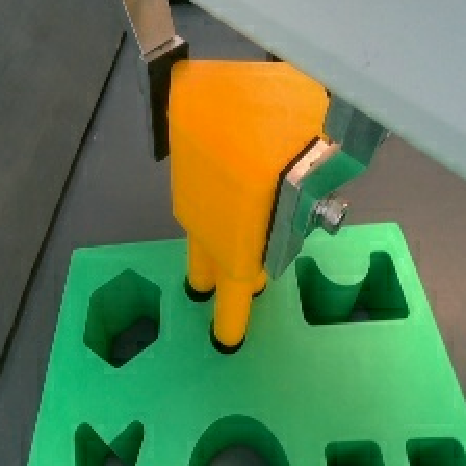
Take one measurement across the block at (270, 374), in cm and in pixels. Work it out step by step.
True size ~ 22.9 cm
Endpoints: (46, 374), (454, 374)
Size in pixels = 454 - 46 = 408 px
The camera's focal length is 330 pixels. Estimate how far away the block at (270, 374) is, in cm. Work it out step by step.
Distance = focal length * true size / size in pixels = 330 * 22.9 / 408 = 18.5 cm
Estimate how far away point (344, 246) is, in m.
0.216
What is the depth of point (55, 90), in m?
0.357
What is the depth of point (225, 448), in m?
0.207
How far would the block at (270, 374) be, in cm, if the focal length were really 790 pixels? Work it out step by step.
Distance = focal length * true size / size in pixels = 790 * 22.9 / 408 = 44.3 cm
